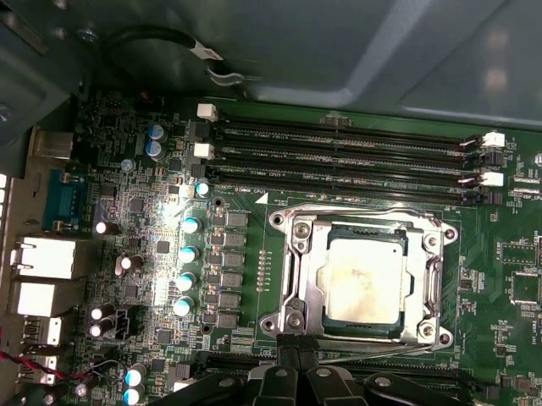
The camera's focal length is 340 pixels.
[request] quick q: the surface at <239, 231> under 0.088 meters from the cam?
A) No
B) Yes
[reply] A
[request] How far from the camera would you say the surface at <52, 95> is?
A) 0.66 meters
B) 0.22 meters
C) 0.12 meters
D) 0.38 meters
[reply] C
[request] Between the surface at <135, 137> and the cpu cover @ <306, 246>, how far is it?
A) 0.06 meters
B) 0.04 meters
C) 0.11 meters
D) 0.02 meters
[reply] C
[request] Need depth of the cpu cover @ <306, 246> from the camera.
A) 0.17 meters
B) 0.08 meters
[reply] A
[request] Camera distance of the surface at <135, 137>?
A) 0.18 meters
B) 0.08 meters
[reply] A
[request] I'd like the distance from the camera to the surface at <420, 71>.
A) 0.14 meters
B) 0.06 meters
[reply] A
